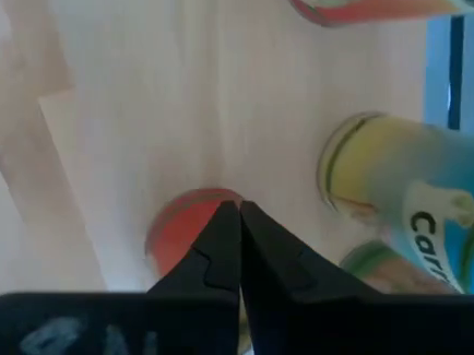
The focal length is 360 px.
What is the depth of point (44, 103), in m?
0.289
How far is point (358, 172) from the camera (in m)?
0.182
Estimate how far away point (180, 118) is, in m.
0.175
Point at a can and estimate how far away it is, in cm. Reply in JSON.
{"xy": [430, 184], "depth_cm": 14.6}
